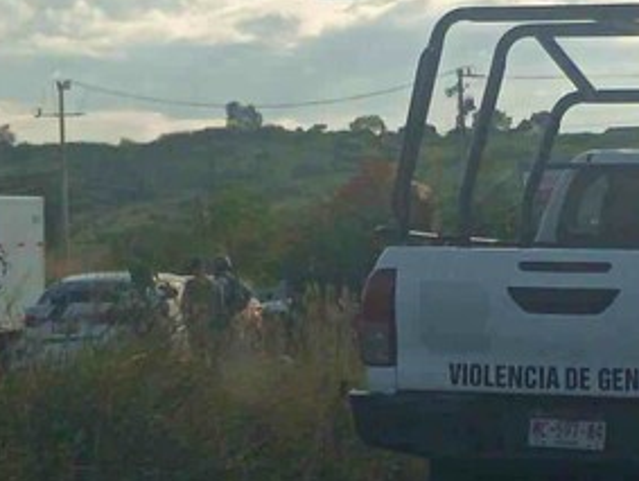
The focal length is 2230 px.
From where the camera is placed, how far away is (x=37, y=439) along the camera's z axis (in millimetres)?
10512

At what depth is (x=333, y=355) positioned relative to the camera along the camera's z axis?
14.8 metres

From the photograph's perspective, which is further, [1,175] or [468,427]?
[1,175]

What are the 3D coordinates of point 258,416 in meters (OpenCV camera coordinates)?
(-0.35, 1.01, 12.79)

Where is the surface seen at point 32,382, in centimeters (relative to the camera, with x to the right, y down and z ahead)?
(-140, 70, 1102)

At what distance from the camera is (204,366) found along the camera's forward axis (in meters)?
12.5

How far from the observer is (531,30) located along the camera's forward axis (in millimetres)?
11240

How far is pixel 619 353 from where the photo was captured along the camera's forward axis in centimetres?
944

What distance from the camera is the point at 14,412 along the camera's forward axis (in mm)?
10636

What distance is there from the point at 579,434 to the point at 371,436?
98cm

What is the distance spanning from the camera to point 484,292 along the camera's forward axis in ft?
32.0

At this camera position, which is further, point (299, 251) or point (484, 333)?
point (299, 251)

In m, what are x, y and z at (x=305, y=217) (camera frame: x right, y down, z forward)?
(-0.17, -0.29, 28.31)

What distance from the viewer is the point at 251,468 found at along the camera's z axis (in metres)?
11.8

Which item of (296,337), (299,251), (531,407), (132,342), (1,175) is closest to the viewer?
(531,407)

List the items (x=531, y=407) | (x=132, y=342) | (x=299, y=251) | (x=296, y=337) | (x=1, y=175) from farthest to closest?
(x=1, y=175) → (x=299, y=251) → (x=296, y=337) → (x=132, y=342) → (x=531, y=407)

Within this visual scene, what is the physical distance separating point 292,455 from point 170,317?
1053mm

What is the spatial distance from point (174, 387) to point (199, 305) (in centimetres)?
169

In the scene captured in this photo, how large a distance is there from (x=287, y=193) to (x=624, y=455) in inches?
2228

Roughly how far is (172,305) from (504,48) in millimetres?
2824

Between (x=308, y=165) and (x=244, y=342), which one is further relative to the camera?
(x=308, y=165)

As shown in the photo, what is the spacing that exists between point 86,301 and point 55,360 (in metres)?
1.75

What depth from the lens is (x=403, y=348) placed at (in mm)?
9957
